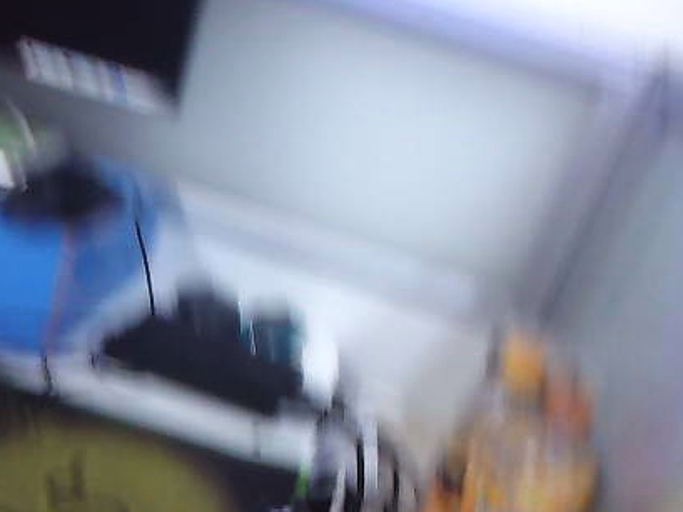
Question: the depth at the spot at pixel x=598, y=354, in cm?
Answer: 62.1 centimetres

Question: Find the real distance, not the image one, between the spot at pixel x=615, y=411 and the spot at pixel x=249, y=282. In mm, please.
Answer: 391 millimetres

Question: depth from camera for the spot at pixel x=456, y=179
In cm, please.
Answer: 75.5 centimetres

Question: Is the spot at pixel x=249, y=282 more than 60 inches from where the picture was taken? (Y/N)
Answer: N

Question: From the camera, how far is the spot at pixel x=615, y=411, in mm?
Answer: 557 millimetres

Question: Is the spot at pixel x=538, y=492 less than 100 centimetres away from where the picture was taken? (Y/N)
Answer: Y

